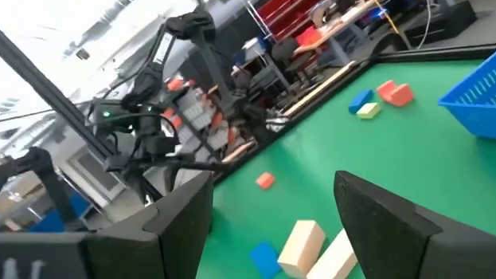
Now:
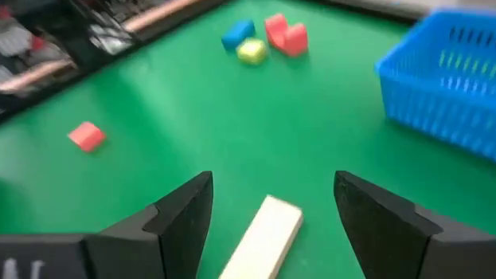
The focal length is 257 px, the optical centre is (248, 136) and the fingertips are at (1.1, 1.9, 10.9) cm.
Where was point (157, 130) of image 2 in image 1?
[305, 172]
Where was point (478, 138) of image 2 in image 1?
out of view
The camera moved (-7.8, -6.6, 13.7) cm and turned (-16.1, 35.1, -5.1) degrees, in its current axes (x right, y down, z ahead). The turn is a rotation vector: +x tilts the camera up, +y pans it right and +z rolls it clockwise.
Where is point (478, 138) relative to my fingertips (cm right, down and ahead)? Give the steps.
In image 1: out of view, so can't triangulate
Estimated depth ≈ 18.0 cm
Right of the camera ≈ 16.4 cm
Down from the camera ≈ 0.1 cm
From the fingertips = (right, down, depth) - fingertips = (16.4, 0.1, 18.0) - (1.1, 1.9, 10.9) = (15.3, -1.8, 7.1) cm
Is that point where the fingertips would close? no
